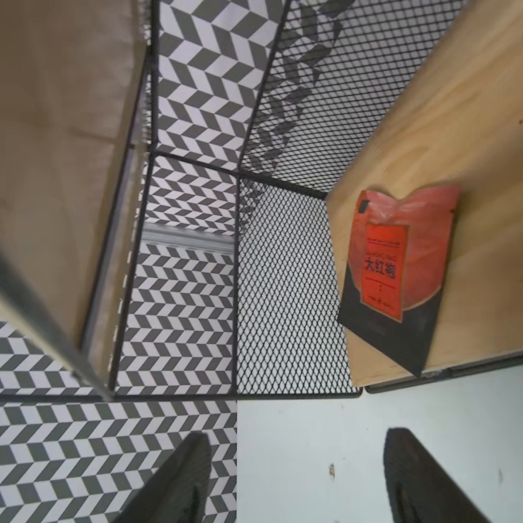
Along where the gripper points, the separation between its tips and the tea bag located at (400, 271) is 9.3 cm.
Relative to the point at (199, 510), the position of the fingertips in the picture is higher.
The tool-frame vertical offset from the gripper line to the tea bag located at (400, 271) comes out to 0.9 cm up.
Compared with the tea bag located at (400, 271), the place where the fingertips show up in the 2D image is lower.
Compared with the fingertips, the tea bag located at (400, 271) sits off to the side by 7.3 cm to the right.
